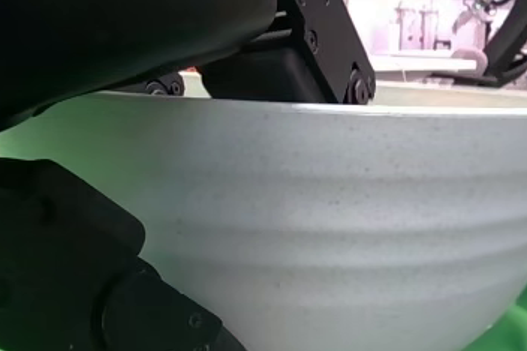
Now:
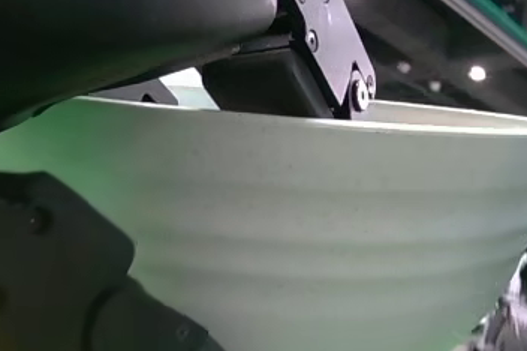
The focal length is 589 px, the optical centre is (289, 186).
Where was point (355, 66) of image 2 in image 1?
moved
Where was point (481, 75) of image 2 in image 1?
out of view
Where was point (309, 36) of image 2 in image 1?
moved
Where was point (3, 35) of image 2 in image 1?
on the gripper
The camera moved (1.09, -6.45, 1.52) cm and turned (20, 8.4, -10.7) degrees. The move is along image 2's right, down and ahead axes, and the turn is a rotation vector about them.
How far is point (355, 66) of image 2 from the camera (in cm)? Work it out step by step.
Same point in image 1: it moved, so can't triangulate
Depth by eye ≈ 16.5 cm
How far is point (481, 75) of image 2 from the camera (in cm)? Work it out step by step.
Same point in image 1: out of view, so can't triangulate
Depth by eye ≈ 566.5 cm
